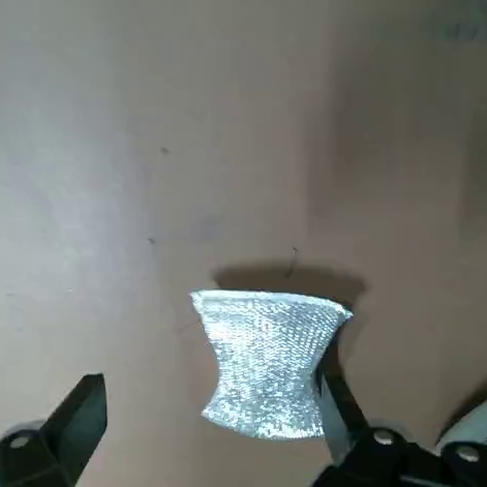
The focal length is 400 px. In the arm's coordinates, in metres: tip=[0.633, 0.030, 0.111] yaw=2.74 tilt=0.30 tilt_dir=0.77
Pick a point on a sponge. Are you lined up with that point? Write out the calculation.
Sponge: at (268, 364)
Where the gripper would land: (245, 262)
Gap right in the image ≈ 0.016 m
Gap up in the image ≈ -0.069 m
Image right, in the arm's axes = (cos(yaw), sin(yaw)) = (cos(2.74), sin(2.74)) = (-0.920, 0.391)
Image up, in the arm's axes = (-sin(yaw), cos(yaw)) = (-0.391, -0.920)
Move = gap right × image right + gap up × image up = 0.016 × (-0.920, 0.391) + (-0.069) × (-0.391, -0.920) = (0.012, 0.070) m
Goal = tip + move = (0.633, 0.030) + (0.012, 0.070) = (0.645, 0.100) m
Distance to move = √(0.012² + 0.070²) = 0.071 m
Lined up (within 0.02 m)? 0.071 ≥ 0.02, so no
